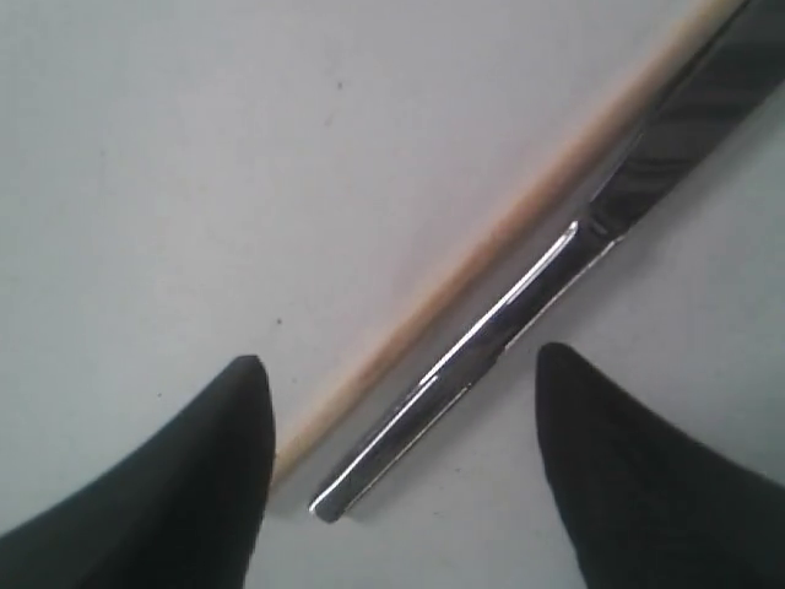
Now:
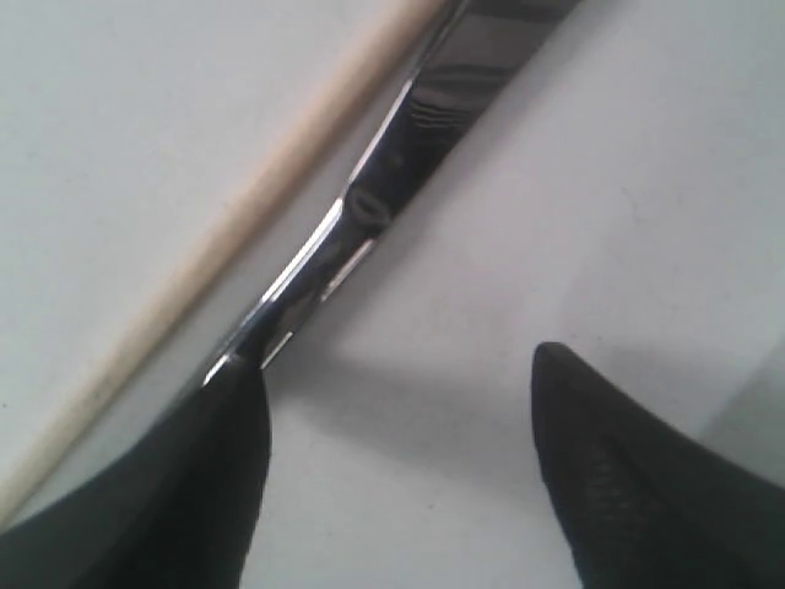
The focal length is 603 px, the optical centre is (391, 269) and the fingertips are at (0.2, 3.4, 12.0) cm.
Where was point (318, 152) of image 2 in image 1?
[555, 197]
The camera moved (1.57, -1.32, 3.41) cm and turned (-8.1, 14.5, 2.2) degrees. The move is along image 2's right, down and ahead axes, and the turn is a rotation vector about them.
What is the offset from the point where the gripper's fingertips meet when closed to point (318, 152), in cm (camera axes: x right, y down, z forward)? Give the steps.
Match in image 1: (555, 197)
Lens distortion: small
With the camera's turn undone = (555, 197) rotated by (8.1, -14.5, -2.2) degrees = (396, 109)
Shift in x = 396 - 318 = 78 px
Pixels from centre = 396 - 391 = 5 px
Depth = (focal length × move right - pixels from centre × move ahead) / shift = (603 × 1.57 - 5 × 3.41) / 78 = (946.71 - 17.05) / 78 = 929.66 / 78 = 11.9 cm
Right of the camera = (x - centre x) × depth / focal length = (318 - 391) × 11.9 / 603 = -1.4 cm
Down from the camera = (y - centre y) × depth / focal length = (152 - 269) × 11.9 / 603 = -2.3 cm
From the fingertips = (right, down, depth) - fingertips = (-1.4, -2.3, 11.9) - (0.2, 3.4, 12.0) = (-1.6, -5.7, -0.1) cm
Between the fingers? no
